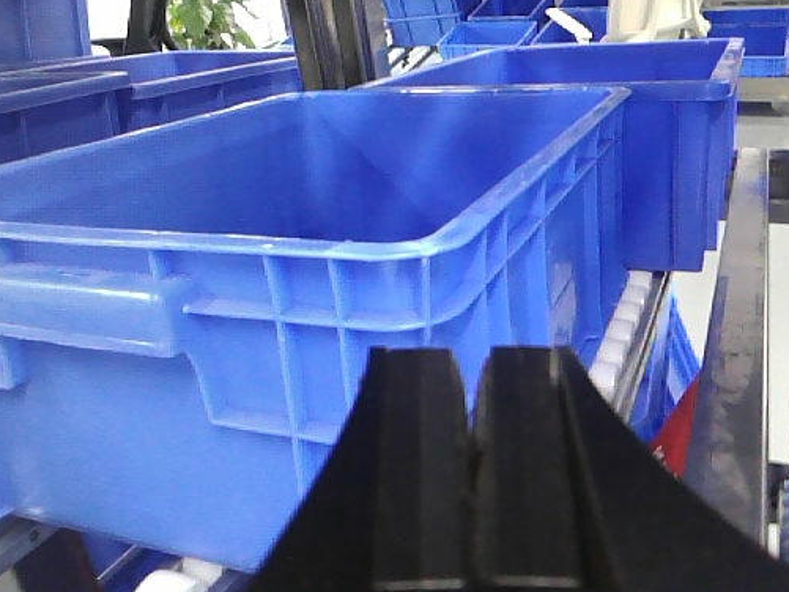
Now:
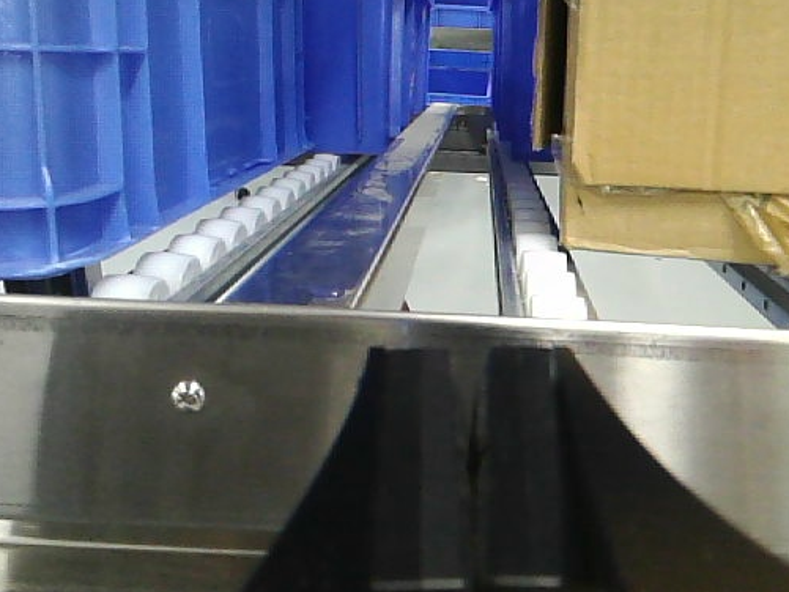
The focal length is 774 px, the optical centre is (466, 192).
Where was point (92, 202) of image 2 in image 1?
hidden
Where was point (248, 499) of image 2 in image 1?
out of view
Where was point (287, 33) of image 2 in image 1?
[606, 182]
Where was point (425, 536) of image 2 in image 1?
on the gripper
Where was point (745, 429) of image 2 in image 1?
out of view
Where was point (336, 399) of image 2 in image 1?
out of view
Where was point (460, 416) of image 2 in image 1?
on the gripper
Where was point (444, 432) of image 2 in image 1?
on the gripper
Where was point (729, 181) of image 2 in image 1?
out of view
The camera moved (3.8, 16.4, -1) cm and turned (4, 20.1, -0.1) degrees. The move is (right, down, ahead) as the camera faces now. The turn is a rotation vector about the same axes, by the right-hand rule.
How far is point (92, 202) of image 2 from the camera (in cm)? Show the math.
Same point in image 1: hidden, so can't triangulate
Depth ≈ 30.9 cm
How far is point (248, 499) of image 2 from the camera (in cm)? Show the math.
Same point in image 1: out of view, so can't triangulate
Depth ≈ 22.4 cm
